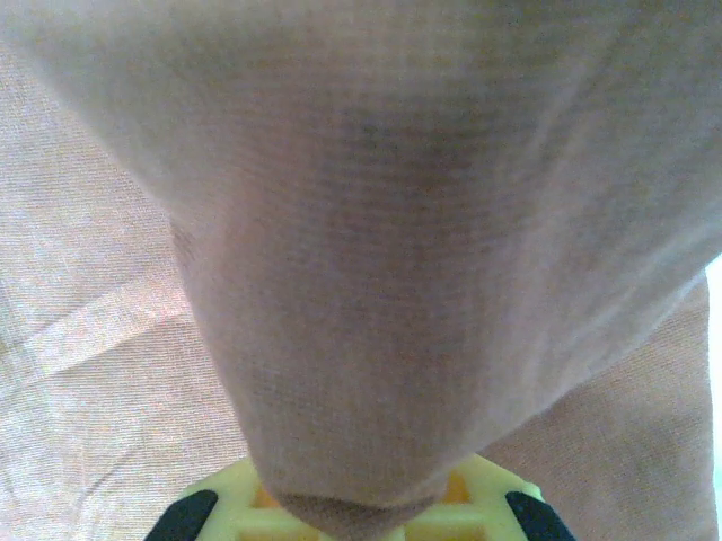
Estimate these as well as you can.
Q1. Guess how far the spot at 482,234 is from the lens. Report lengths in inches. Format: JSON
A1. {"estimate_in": 3.0}

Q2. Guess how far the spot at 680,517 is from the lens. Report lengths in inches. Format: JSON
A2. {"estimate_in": 5.3}

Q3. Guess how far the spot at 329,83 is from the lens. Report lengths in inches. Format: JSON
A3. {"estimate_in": 2.9}

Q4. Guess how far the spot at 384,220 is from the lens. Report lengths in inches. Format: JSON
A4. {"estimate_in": 2.9}

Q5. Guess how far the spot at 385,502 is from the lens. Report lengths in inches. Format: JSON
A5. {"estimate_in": 2.7}

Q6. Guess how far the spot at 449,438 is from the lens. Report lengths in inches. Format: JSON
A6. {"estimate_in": 3.1}

